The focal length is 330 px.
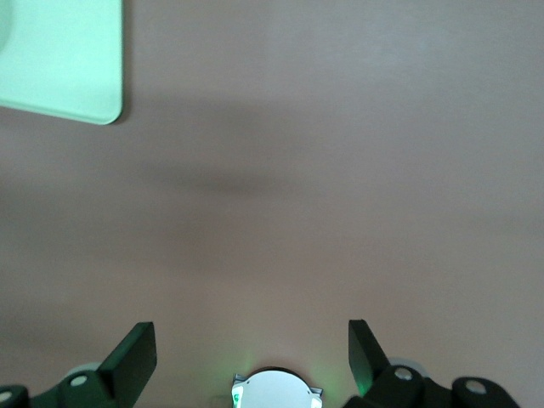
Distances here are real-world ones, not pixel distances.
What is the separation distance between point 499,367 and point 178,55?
768 millimetres

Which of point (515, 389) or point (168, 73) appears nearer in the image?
point (168, 73)

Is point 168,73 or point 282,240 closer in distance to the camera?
point 168,73

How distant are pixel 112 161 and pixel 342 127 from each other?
36.5 centimetres

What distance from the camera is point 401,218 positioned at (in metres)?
0.515

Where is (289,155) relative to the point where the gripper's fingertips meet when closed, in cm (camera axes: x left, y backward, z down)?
(-3.4, -33.2, -13.5)

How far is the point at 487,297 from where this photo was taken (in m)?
0.552

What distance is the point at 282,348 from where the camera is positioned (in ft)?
2.105

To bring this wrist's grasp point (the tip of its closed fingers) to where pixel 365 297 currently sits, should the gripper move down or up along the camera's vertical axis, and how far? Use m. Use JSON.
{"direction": "down", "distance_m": 0.103}

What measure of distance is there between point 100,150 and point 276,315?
0.417m

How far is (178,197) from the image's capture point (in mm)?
541

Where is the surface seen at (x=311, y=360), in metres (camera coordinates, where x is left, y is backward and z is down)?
(-0.074, -0.647, 0.307)

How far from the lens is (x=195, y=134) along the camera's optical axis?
499mm

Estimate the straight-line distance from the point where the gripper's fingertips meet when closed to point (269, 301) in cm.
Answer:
45.3

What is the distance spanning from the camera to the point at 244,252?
0.567 m

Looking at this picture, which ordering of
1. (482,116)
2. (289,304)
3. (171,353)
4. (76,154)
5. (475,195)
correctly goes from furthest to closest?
(171,353) > (289,304) > (76,154) > (475,195) > (482,116)

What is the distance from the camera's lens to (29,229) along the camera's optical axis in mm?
597

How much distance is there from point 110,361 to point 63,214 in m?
0.560

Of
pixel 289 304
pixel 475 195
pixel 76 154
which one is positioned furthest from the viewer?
pixel 289 304

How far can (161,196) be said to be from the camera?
54.4 centimetres

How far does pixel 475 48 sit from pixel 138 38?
1.475 ft

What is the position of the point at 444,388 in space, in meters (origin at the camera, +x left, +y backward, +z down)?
(-0.054, -0.104, 0.058)

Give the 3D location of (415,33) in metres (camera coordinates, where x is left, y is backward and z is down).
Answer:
(-0.181, -0.419, -0.221)

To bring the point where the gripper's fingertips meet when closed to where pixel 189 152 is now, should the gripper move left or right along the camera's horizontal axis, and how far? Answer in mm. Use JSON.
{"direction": "left", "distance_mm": 121}

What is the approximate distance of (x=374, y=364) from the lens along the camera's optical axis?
113mm

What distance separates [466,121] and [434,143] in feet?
0.157
